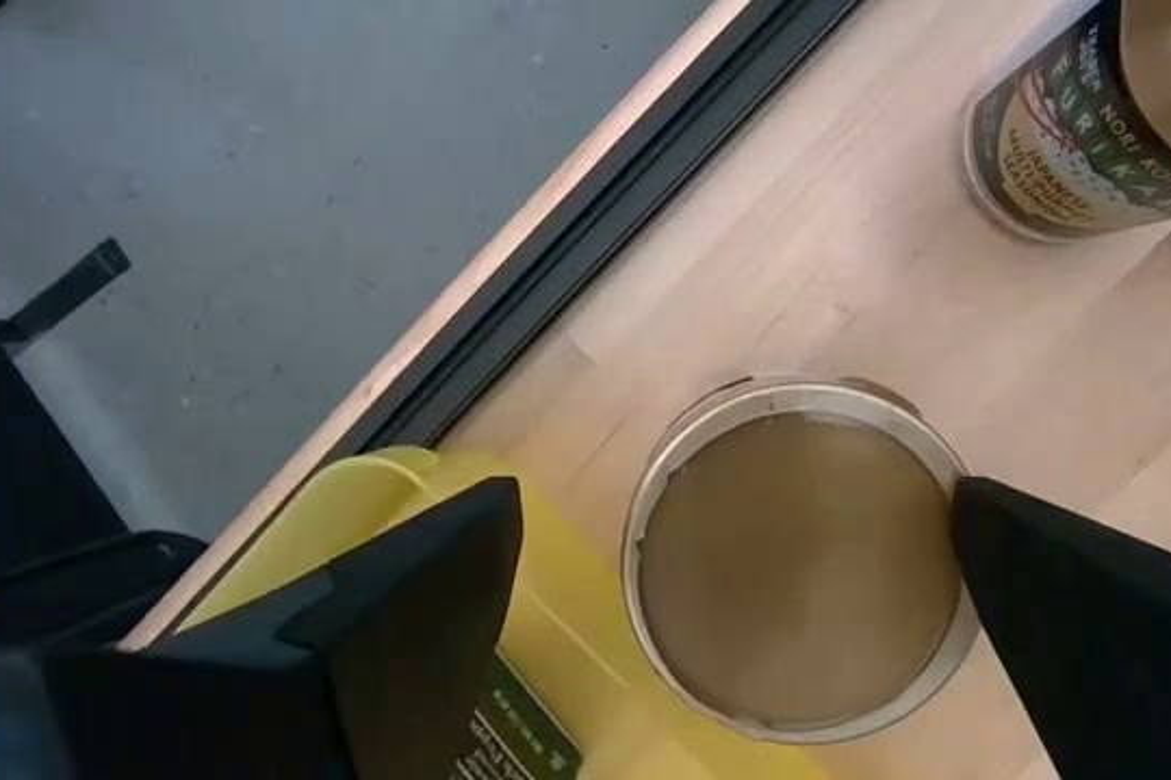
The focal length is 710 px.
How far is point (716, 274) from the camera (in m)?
0.214
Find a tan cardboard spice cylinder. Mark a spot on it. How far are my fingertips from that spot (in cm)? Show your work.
Where the fingertips would meet: pixel (736, 519), depth ≈ 11.0 cm
Tan cardboard spice cylinder: pixel (803, 609), depth ≈ 11.2 cm
Forward = object depth - fingertip depth = 11.2 - 11.0 = 0.2 cm
Right of the fingertips ≈ 1.1 cm
Down from the fingertips ≈ 1.5 cm
Straight-line distance = √(forward² + right² + down²) = √(0.2² + 1.1² + 1.5²) = 1.9 cm
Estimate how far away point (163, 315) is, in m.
1.154
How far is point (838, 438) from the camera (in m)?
0.110
